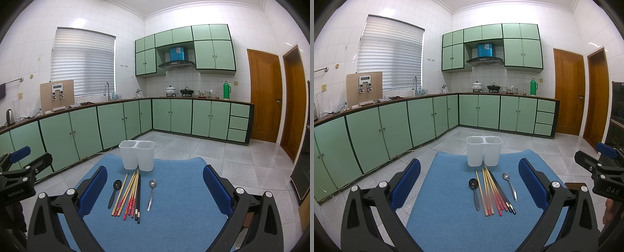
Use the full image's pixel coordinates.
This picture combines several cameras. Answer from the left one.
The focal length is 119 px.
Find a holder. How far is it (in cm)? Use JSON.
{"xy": [137, 155], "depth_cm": 49.9}
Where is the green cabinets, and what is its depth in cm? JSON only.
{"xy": [180, 116], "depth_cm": 235.7}
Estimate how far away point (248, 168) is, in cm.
111.5
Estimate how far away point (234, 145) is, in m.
1.798
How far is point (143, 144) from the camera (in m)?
0.527
